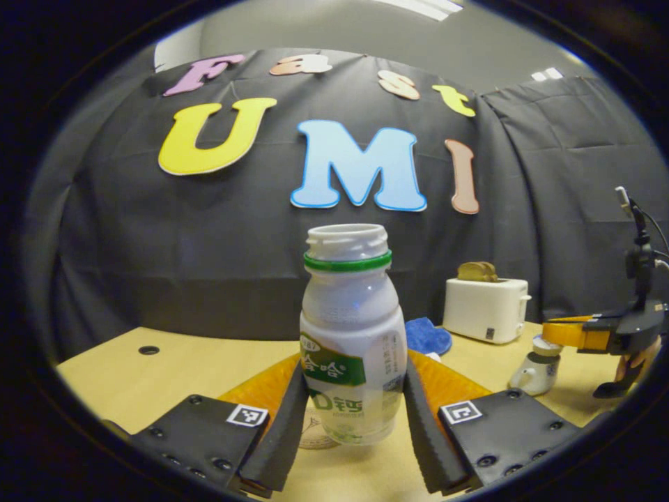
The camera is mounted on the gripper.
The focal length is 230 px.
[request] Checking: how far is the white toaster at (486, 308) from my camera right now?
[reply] It's roughly 17.0 in from the lens.
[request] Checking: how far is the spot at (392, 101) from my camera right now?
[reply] It's roughly 25.3 in from the lens.
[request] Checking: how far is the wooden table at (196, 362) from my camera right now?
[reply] It's roughly 13.7 in from the lens.
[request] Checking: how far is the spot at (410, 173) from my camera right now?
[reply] It's roughly 24.2 in from the lens.
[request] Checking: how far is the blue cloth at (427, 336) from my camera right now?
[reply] It's roughly 17.1 in from the lens.
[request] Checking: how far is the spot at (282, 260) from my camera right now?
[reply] It's roughly 21.0 in from the lens.
